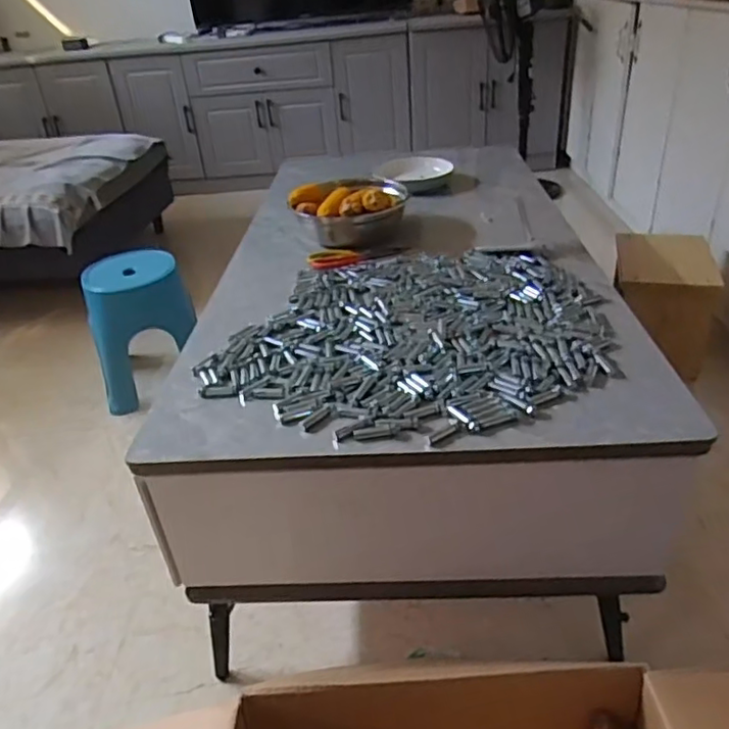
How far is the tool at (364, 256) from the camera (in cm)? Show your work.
Edges: (307, 262), (409, 248)
Physical span across the line of sight ~ 20.1 cm
Apparent span = sqrt((409 - 307)**2 + (262 - 248)**2) = 103 px
Focal length ~ 620 px
Distance = focal length * physical span / apparent span = 620 * 20.1 / 103 = 121.0 cm
